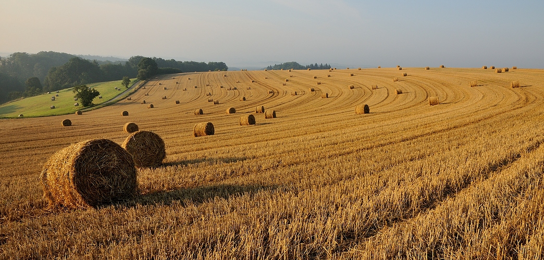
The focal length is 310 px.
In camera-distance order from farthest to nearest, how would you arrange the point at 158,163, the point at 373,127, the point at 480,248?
the point at 373,127 > the point at 158,163 > the point at 480,248

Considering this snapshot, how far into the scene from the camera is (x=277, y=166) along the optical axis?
8.18m

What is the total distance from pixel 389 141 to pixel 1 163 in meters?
14.4

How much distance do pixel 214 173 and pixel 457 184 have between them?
5212 millimetres

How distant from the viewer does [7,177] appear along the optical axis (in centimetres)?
881

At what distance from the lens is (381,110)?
80.0 ft

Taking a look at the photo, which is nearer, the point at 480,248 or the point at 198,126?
the point at 480,248

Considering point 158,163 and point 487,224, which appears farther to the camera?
point 158,163

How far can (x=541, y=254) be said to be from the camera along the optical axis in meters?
3.38

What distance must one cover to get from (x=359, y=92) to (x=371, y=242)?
3368cm

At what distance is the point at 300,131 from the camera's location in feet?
51.2

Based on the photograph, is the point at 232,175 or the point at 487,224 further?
the point at 232,175

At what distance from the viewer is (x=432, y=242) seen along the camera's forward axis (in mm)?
3834

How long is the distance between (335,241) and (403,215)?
1.49 meters

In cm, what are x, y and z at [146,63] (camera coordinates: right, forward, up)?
(-2997, 7438, 1589)

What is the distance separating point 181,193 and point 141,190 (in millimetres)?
1163

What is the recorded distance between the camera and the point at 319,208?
4.94m

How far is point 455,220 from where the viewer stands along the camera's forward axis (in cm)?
426

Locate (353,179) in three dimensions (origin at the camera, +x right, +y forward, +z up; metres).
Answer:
(1.70, 6.51, -1.04)

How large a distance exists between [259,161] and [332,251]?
5056 mm

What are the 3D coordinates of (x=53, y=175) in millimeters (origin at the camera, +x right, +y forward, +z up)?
(-4099, 5832, -855)

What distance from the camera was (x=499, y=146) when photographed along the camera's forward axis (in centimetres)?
860

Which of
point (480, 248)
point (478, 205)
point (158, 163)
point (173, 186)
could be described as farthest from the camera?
point (158, 163)
